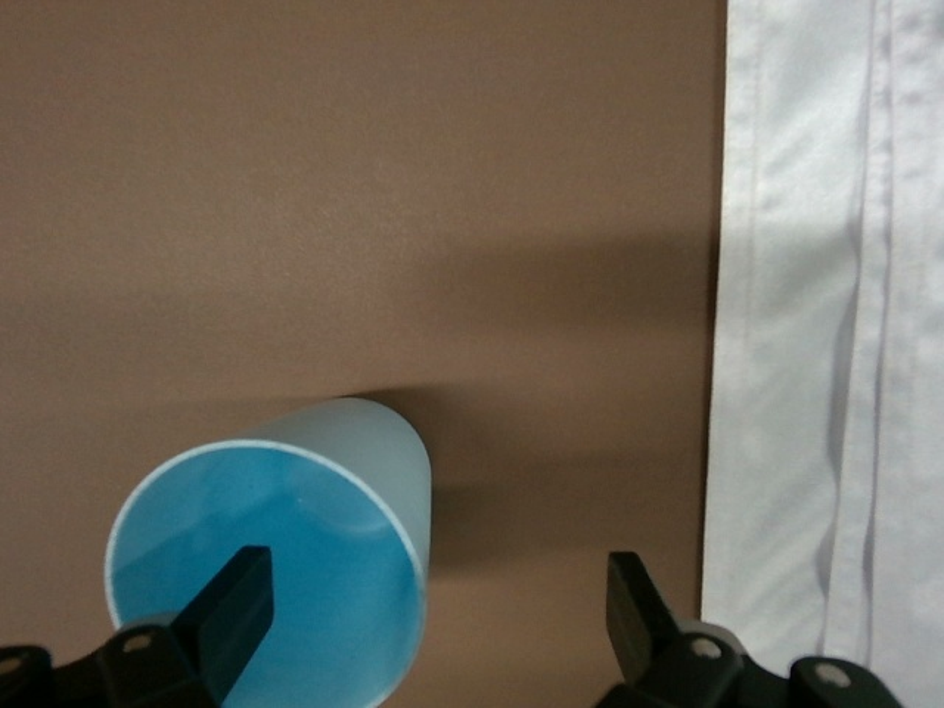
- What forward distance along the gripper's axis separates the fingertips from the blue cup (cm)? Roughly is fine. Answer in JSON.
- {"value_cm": 5}
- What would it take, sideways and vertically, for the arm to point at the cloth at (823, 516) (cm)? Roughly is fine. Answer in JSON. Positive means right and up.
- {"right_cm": 13, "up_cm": 0}
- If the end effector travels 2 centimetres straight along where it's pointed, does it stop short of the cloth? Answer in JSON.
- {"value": true}
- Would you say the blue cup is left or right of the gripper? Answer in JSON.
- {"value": "left"}
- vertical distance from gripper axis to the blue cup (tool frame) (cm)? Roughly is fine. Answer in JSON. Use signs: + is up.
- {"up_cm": 1}
